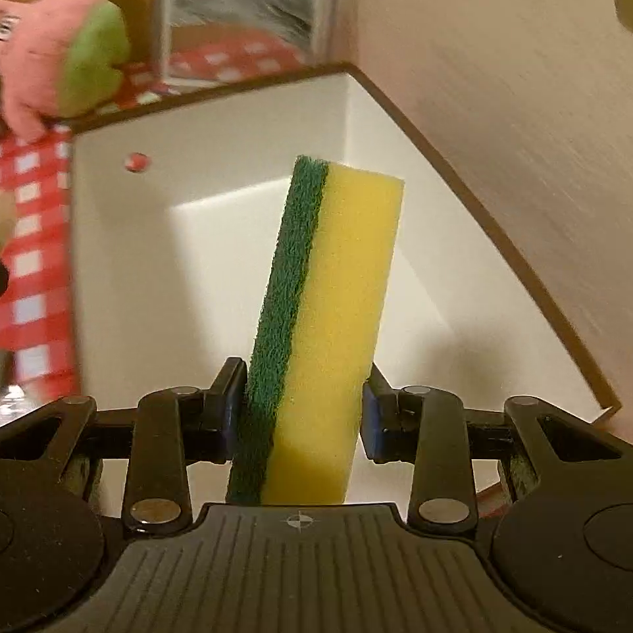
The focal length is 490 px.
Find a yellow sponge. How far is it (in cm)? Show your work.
Pixel: (320, 320)
Edge pixels: (259, 327), (373, 350)
Size in the image = √((373 − 259)² + (350 − 327)²) = 116 px
True size ≈ 2.9 cm
Depth = focal length × true size / size in the image = 490 × 2.9 / 116 = 12.2 cm
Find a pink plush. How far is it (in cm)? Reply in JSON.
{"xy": [56, 49], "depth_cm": 46.8}
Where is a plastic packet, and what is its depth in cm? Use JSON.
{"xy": [12, 403], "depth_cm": 28.8}
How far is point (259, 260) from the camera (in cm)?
40.8
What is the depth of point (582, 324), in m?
0.299
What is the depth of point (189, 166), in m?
0.421
